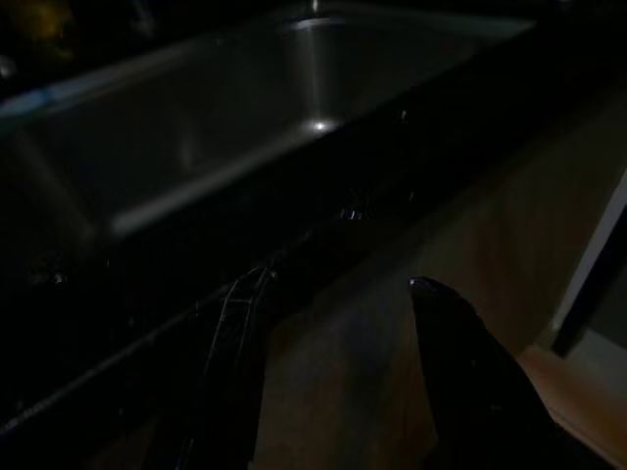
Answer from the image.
> whats closer to the camera the spot at pixel (546, 347) or the spot at pixel (109, 198)
Use a full sentence.
Looking at the spot at pixel (546, 347) and the spot at pixel (109, 198), the camera sits closer to the spot at pixel (109, 198).
> Is the spot at pixel (443, 42) further away from the camera than the spot at pixel (299, 52)? Write 1 for yes and 0 for no.
0
> What's the camera's distance to the spot at pixel (56, 79)? Report lengths in centimeters. Use a full sentence.
From the lens, the spot at pixel (56, 79) is about 48.4 cm away.
> Please give distance of the spot at pixel (56, 79) from the spot at pixel (299, 52). Report lengths in centimeters. Use a full sentence.
The vector from the spot at pixel (56, 79) to the spot at pixel (299, 52) has a length of 33.8 cm.
> Distance from camera: which is greater, the spot at pixel (299, 261) or the spot at pixel (479, 226)? Use a full sentence.
From the camera's viewpoint, the farther of the spot at pixel (299, 261) and the spot at pixel (479, 226) is the spot at pixel (479, 226).
> Calculate the distance from the spot at pixel (299, 261) to the spot at pixel (479, 226). Report lengths in centimeters. Use a full sentence.
The straight-line distance between the spot at pixel (299, 261) and the spot at pixel (479, 226) is 21.2 cm.
